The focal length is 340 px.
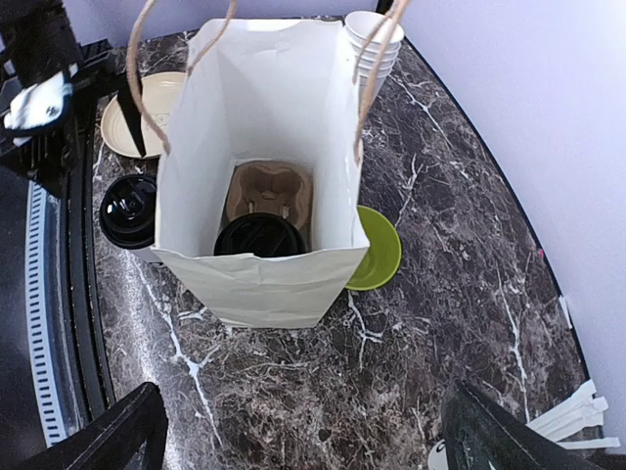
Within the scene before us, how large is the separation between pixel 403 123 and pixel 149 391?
0.59 metres

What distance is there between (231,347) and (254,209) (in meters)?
0.19

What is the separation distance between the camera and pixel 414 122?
0.58m

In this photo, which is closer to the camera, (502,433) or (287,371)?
(502,433)

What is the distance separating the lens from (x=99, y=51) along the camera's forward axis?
23.03 inches

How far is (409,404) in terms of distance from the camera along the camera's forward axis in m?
0.38

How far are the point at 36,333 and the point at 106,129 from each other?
1.109 feet

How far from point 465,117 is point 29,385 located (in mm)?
897

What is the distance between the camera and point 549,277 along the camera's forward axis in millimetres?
483

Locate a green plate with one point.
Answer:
[377, 250]

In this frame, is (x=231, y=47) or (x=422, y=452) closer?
(x=231, y=47)

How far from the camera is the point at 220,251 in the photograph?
1.020ft

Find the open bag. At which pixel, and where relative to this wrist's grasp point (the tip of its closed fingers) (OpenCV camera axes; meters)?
(255, 175), offset (-0.066, -0.133, 0.354)

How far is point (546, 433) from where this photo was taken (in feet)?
0.73

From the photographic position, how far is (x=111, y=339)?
0.37 m

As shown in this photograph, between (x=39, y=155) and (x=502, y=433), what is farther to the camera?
(x=39, y=155)

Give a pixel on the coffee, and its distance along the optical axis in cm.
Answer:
(127, 211), 31.5 cm

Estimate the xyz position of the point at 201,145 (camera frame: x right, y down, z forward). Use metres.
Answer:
(-0.087, -0.076, 0.267)

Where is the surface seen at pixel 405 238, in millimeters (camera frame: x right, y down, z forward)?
(149, 4, 479)

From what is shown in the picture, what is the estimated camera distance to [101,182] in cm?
45.6
